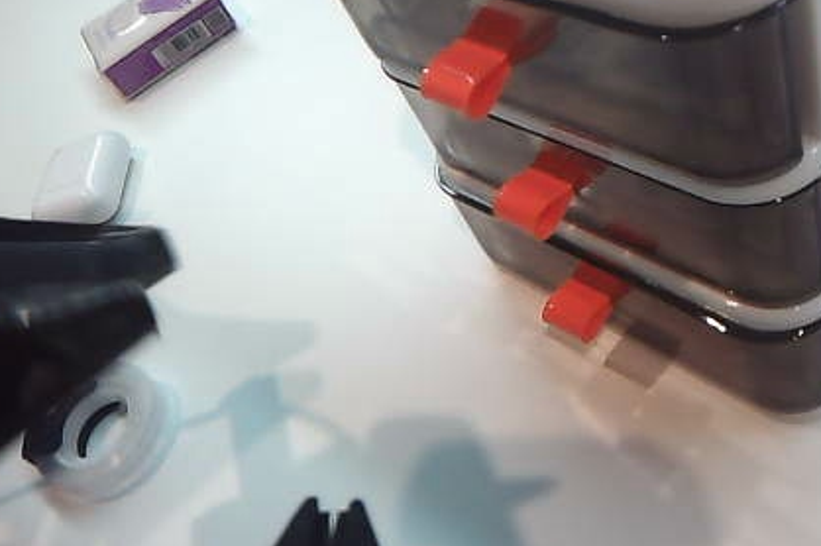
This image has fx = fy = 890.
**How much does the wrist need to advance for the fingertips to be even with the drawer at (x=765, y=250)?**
~100mm

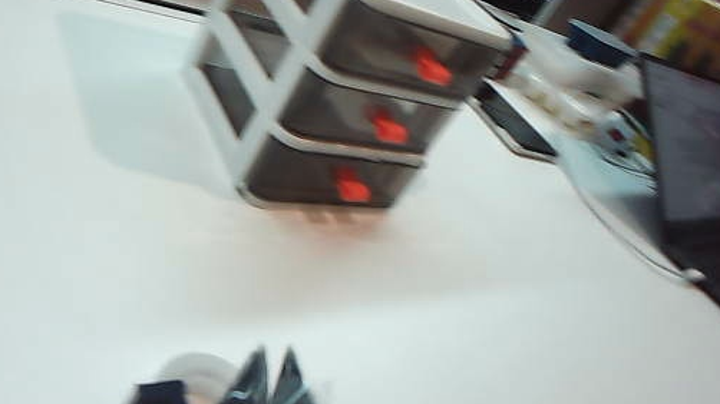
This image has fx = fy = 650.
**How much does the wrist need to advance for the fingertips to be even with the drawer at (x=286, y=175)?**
~280mm

